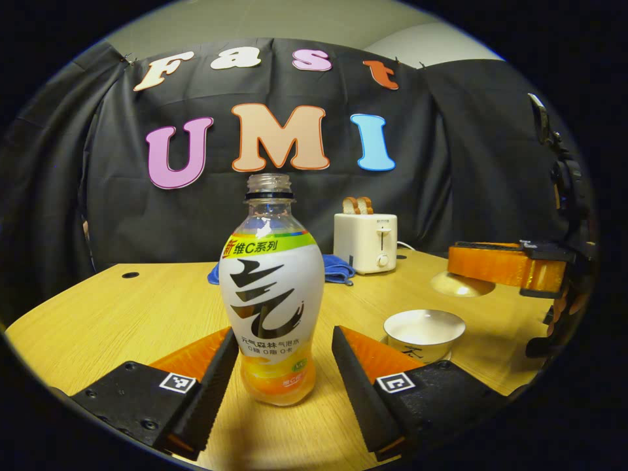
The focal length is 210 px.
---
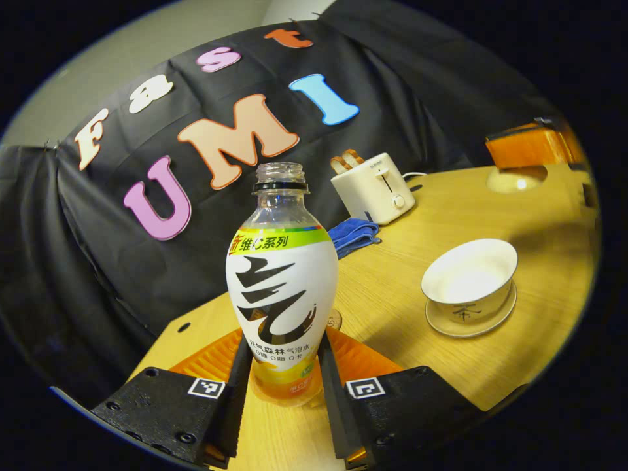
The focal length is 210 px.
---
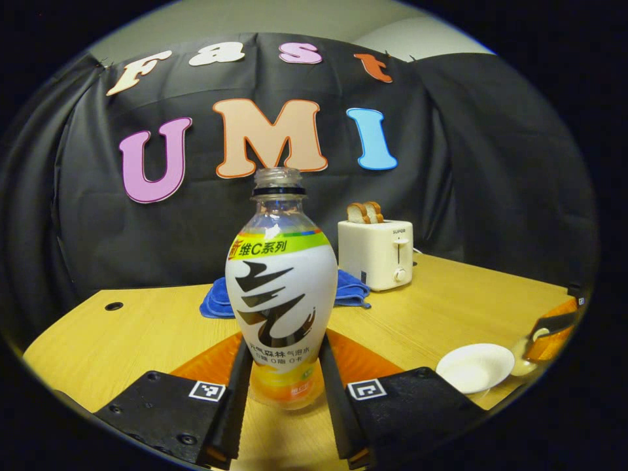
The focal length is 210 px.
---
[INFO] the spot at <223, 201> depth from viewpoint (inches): 22.1
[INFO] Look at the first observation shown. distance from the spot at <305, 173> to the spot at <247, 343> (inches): 26.9
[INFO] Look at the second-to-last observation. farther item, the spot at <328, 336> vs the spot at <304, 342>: spot at <328, 336>
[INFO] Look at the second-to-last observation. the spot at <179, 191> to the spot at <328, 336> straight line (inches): 28.6
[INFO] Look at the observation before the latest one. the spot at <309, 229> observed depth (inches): 3.9
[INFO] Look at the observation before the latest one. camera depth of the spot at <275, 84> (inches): 24.4
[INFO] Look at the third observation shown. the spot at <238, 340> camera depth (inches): 4.6
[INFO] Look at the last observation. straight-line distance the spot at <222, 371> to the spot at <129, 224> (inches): 25.6
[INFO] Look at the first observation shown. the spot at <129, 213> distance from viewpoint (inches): 20.8
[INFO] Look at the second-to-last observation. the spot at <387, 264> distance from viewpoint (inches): 12.9
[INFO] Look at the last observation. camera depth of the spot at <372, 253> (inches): 16.9
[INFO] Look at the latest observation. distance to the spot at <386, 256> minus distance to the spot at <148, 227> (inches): -2.5
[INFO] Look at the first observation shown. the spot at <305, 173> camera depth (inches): 27.9
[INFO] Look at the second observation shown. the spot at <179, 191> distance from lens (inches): 24.0
